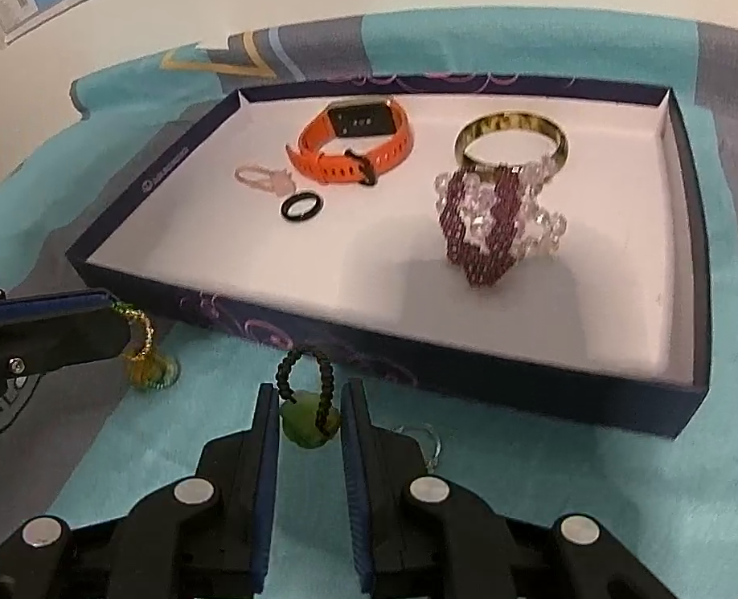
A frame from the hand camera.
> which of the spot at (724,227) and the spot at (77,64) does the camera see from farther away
The spot at (77,64)
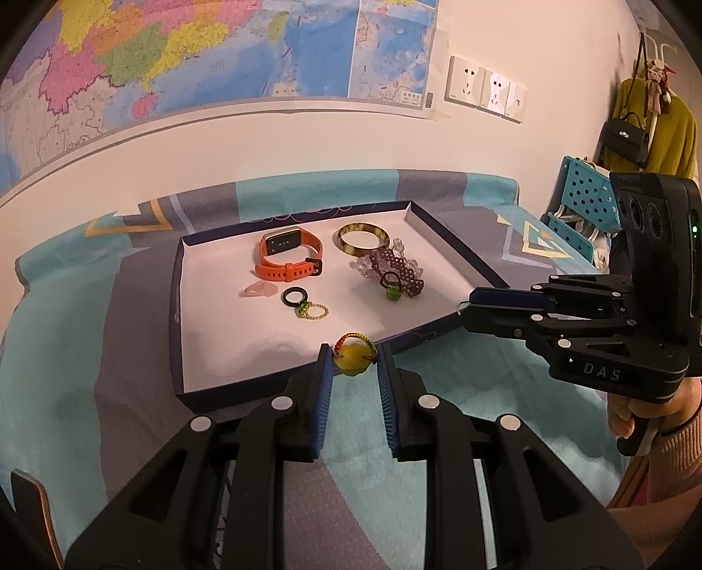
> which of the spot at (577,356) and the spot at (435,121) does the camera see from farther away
The spot at (435,121)
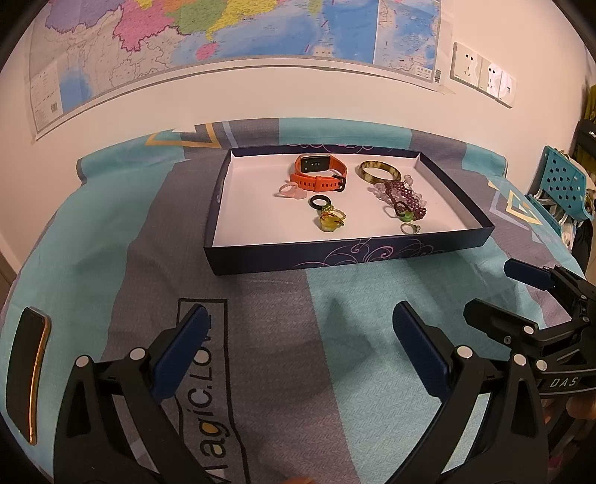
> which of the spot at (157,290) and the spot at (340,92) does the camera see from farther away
The spot at (340,92)
